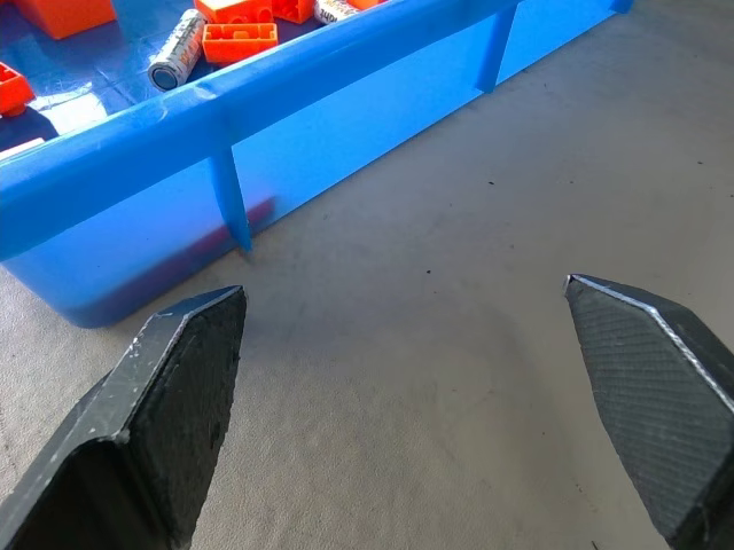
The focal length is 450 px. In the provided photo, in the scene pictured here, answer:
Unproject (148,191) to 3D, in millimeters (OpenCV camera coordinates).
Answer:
(-51, -20, 104)

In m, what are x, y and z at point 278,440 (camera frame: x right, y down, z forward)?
(-0.021, 0.038, 0.105)

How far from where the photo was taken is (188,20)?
0.19 metres

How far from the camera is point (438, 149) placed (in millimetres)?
169

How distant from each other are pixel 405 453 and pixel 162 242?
8.1cm

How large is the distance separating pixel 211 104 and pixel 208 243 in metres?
0.04

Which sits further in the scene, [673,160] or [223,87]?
[673,160]

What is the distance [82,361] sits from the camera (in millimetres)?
112

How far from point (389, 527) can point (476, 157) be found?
0.13m

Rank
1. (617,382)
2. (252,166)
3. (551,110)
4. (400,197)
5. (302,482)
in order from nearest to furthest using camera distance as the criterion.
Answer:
(617,382) < (302,482) < (252,166) < (400,197) < (551,110)

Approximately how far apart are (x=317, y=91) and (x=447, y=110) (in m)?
0.09

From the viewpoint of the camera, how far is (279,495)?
0.324ft

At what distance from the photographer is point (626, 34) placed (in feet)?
0.77

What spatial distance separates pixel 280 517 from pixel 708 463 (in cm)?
7.9

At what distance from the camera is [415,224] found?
0.484ft

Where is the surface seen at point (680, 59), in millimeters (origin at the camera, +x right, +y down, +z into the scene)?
(155, -109, 222)

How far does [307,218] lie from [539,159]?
0.09 meters

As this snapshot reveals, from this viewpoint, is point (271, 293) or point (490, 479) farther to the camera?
point (271, 293)

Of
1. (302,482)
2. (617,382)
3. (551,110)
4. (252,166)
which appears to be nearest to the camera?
(617,382)

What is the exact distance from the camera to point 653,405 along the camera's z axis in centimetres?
6.9

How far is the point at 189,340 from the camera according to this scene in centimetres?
7.0

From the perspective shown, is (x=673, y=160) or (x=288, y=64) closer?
(x=288, y=64)

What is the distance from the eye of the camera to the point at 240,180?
0.411ft
